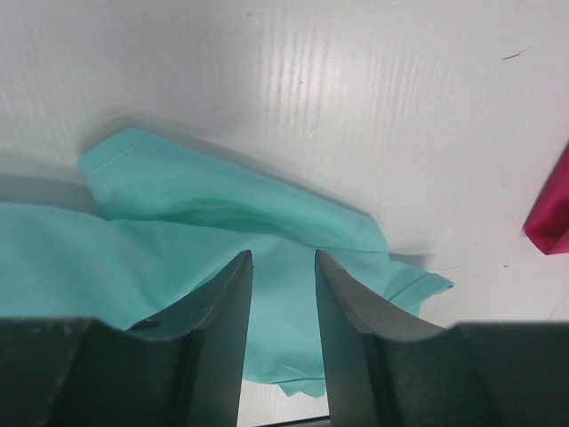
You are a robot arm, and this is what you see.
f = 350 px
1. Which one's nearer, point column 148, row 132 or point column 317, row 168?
Point column 148, row 132.
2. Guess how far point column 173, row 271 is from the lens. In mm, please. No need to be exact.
196 millimetres.
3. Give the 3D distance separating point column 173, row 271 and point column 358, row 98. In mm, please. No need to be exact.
147 millimetres.
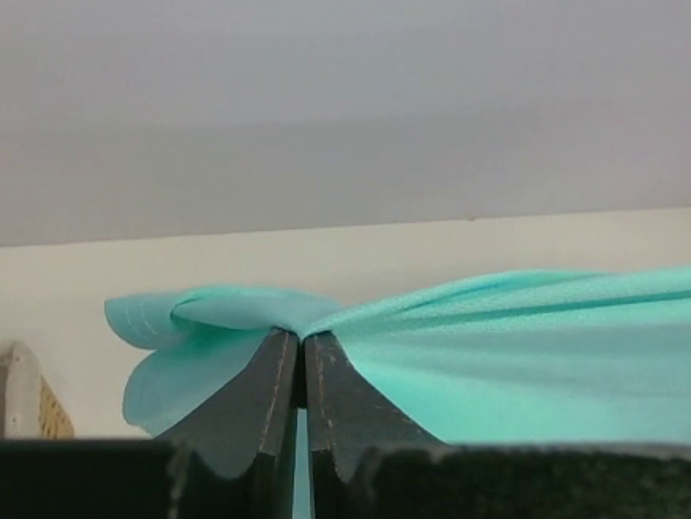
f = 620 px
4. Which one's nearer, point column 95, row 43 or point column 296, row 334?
Point column 296, row 334.
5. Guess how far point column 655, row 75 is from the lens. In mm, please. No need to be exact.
703 millimetres.
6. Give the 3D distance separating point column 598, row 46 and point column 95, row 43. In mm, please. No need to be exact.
495 millimetres.
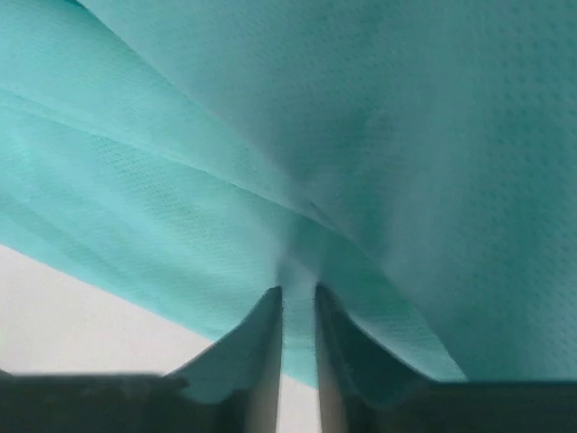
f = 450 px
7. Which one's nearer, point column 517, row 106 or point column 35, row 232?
Point column 517, row 106.
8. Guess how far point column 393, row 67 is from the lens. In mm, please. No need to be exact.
98 millimetres.
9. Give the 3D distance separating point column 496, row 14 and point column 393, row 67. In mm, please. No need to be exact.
23 millimetres.
